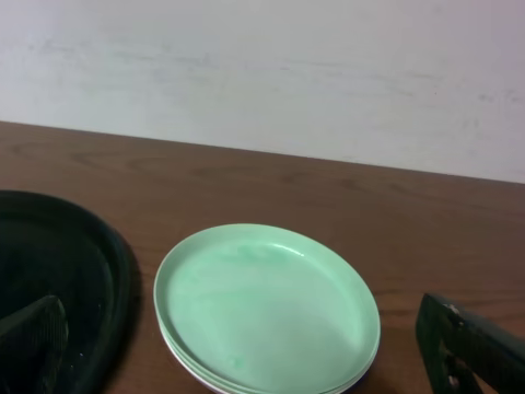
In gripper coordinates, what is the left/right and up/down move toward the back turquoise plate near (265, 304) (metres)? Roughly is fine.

right 0.03 meters and down 0.14 meters

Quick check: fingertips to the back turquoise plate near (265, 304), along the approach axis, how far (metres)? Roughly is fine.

0.17 meters

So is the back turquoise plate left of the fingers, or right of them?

right

